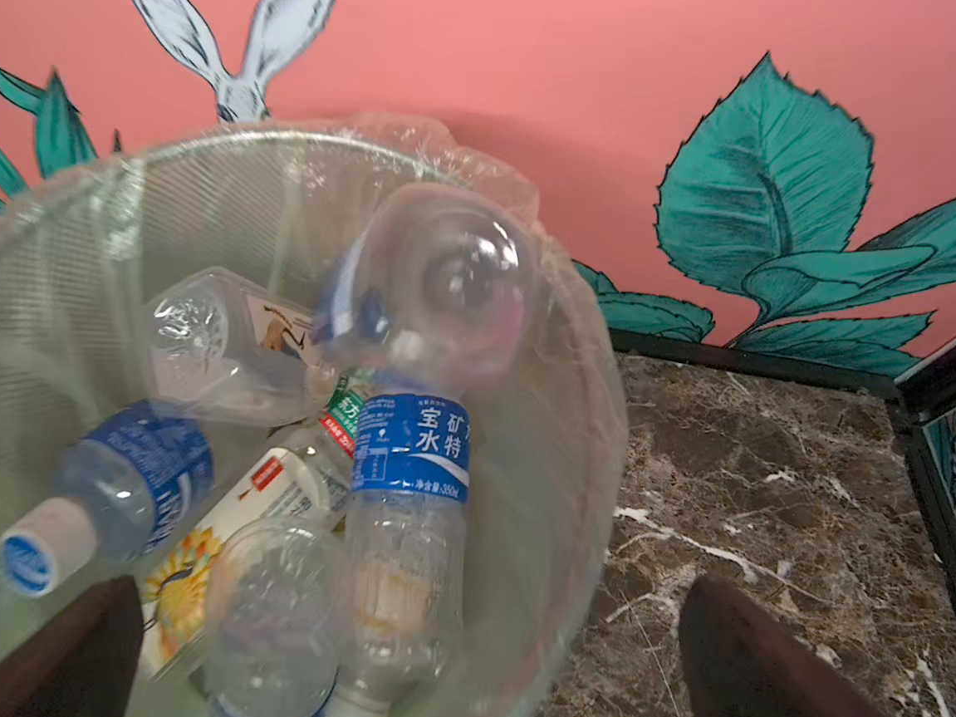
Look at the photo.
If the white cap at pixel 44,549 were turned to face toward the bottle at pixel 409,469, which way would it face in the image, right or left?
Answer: Right.
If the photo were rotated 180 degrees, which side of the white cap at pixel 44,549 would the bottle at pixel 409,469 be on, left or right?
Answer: Left.
